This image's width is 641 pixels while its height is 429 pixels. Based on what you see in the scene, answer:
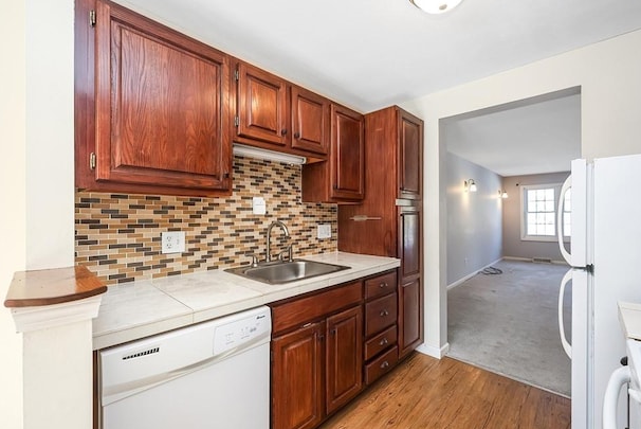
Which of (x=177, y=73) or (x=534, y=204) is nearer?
(x=177, y=73)

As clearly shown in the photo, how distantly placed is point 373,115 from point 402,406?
2248 mm

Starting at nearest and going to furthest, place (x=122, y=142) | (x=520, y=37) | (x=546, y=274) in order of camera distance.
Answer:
(x=122, y=142) → (x=520, y=37) → (x=546, y=274)

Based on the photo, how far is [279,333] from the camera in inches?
54.4

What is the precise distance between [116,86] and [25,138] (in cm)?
45

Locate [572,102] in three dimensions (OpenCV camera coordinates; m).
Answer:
(2.57, -1.14, 2.80)

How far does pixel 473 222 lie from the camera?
595cm

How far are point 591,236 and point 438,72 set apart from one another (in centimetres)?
154

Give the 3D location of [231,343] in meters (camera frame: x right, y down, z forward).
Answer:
(-0.38, 0.55, 1.16)

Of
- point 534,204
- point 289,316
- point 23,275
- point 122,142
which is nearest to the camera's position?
point 23,275

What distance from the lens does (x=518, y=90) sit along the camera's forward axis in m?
2.11

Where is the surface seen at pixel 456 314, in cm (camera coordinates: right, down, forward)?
(180, 132, 362)

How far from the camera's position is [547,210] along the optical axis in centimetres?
744

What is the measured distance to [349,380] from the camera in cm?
178

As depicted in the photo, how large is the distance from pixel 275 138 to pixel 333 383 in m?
1.57

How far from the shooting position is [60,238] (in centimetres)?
88

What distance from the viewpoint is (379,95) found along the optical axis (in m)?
2.61

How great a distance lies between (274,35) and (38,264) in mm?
1649

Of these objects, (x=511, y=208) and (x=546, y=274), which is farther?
(x=511, y=208)

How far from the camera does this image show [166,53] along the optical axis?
1.34 meters

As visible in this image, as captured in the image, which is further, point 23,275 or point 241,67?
point 241,67

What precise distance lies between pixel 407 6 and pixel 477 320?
11.2 feet

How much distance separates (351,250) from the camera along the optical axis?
260cm
